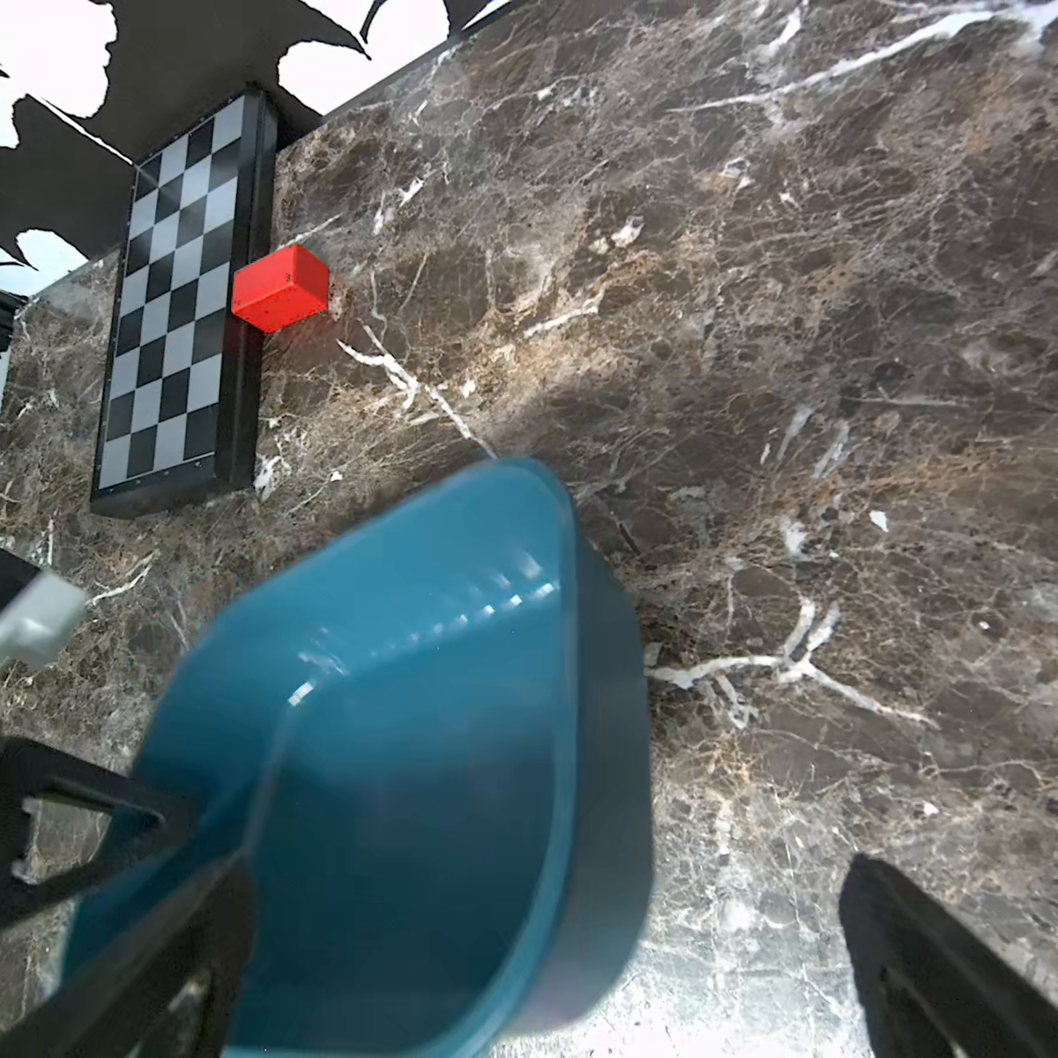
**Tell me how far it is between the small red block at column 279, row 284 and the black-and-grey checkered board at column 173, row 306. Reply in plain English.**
Somewhere around 111 mm.

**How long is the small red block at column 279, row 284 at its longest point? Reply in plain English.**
Roughly 67 mm at its longest.

